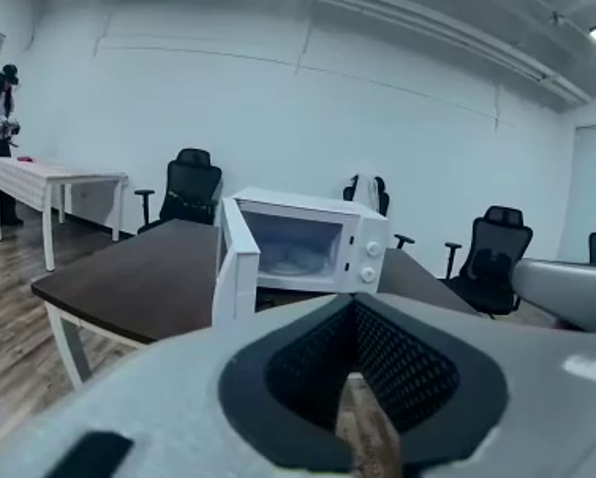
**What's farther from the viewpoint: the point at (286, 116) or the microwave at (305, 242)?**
point at (286, 116)

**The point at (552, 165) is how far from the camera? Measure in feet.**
6.7

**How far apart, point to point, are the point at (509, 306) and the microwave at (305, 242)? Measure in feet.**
4.6

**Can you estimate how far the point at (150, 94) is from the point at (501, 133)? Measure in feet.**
13.2

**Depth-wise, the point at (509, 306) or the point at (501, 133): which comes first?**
point at (509, 306)

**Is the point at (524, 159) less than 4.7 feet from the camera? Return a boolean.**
False

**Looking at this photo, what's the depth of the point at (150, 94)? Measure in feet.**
6.8

